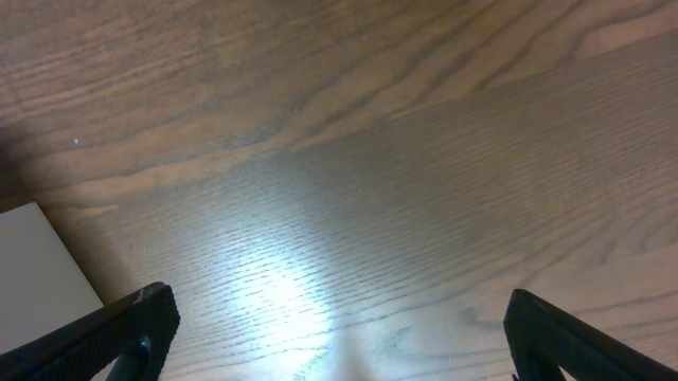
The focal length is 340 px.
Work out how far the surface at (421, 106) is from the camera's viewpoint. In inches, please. Roughly 10.1 in from the viewpoint.
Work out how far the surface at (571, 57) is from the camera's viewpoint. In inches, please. Roughly 10.0 in from the viewpoint.
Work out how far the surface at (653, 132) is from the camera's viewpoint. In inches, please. Roughly 10.7 in from the viewpoint.
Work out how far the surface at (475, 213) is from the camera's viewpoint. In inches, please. Roughly 11.1 in from the viewpoint.
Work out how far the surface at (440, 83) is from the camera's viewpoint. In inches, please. Roughly 9.9 in from the viewpoint.
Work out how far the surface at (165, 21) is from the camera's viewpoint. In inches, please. Roughly 9.0 in from the viewpoint.
